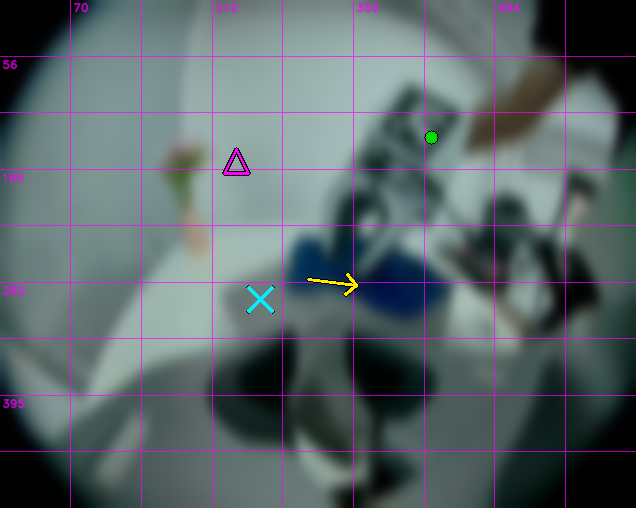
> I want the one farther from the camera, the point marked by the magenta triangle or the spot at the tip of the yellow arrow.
the point marked by the magenta triangle
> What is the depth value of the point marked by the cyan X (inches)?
~5.8 inches
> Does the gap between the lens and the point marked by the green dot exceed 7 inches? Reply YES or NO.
NO
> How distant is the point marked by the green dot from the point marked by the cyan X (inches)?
~8.3 inches
